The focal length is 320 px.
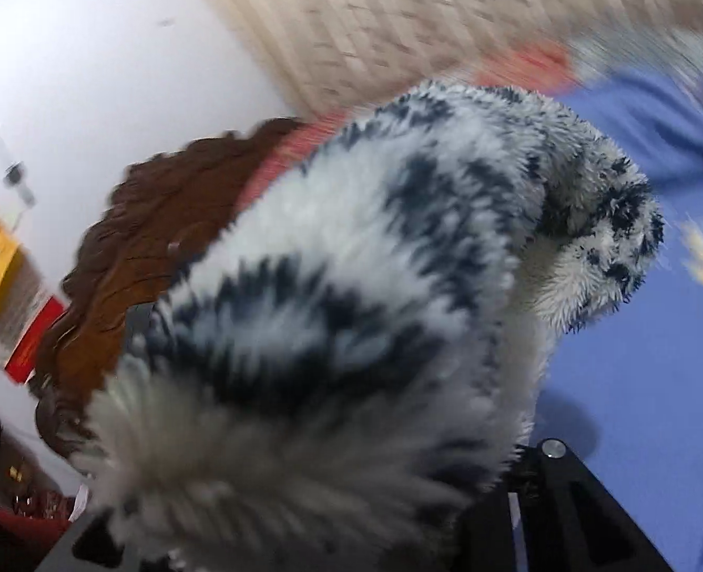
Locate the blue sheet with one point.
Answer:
[668,372]

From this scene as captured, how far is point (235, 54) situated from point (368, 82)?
73.5 cm

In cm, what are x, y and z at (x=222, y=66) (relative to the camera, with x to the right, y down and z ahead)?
(-64.4, -109.3, 124.3)

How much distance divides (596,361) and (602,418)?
0.228ft

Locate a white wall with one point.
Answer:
[79,57]

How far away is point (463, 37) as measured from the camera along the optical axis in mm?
909

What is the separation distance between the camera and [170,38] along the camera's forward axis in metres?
1.022

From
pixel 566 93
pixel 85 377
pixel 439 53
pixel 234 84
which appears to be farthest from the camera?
pixel 234 84

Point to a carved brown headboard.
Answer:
(152, 251)

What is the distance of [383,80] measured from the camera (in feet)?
4.006

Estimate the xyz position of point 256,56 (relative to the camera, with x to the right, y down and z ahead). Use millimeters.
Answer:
(-504, -1208, 1338)

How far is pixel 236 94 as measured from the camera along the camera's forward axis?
1.309 meters

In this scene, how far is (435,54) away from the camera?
1019mm

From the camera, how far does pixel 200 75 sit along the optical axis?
1171 millimetres

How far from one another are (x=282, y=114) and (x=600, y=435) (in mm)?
1743

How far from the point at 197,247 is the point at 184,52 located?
994 millimetres

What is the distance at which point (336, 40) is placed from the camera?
44.94 inches

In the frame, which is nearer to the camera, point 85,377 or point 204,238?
point 85,377

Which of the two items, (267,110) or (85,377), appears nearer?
(85,377)

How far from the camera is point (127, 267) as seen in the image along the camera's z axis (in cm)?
92.7
